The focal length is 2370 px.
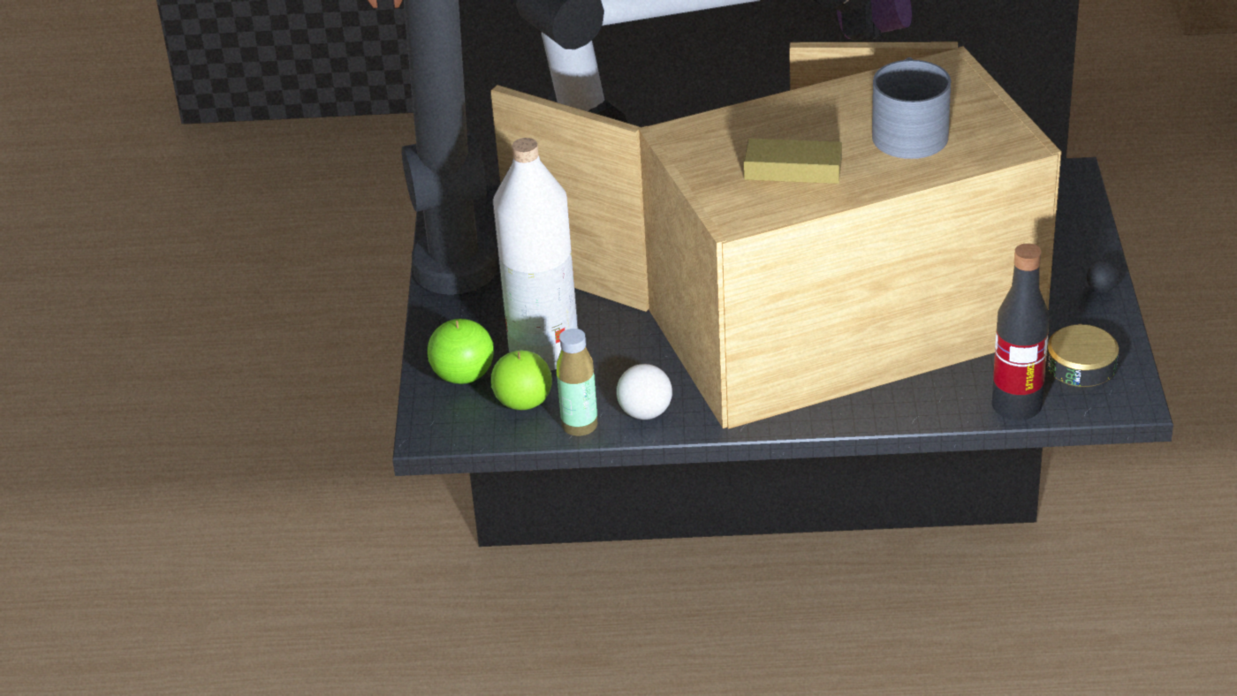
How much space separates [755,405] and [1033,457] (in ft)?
4.001

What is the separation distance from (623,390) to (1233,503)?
1.607 meters

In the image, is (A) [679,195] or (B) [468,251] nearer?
(A) [679,195]

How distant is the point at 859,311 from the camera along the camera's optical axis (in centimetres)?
281.3

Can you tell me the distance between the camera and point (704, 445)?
2.833m

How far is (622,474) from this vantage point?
3955 mm

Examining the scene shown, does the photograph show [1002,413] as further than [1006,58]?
No

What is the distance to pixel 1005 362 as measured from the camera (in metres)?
2.791

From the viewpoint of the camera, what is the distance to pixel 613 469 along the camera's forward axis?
3.948 metres

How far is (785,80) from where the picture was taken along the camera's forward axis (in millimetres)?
3465

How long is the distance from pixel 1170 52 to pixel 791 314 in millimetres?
2626

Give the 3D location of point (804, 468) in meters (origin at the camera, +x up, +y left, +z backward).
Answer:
(-0.201, -0.310, -3.950)

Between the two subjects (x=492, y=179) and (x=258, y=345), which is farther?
(x=258, y=345)

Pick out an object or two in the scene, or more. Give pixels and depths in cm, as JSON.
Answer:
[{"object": "mug", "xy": [911, 109], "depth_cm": 274.1}, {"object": "bottle", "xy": [535, 255], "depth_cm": 283.9}]

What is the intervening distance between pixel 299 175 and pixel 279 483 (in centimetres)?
95.3

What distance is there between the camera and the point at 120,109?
16.990 ft

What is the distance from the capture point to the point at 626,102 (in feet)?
11.439

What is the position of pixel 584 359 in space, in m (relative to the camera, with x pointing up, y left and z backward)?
(-0.014, 0.040, -2.795)
